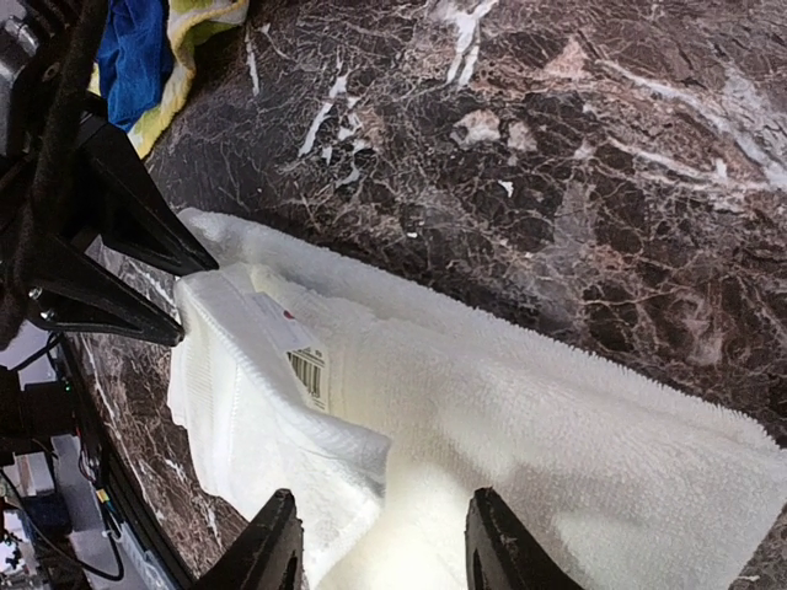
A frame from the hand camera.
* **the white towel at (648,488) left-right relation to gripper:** right
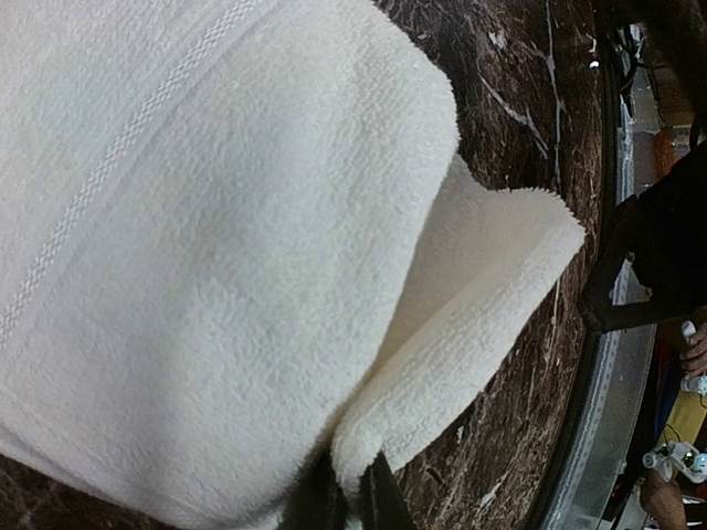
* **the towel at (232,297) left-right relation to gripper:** left
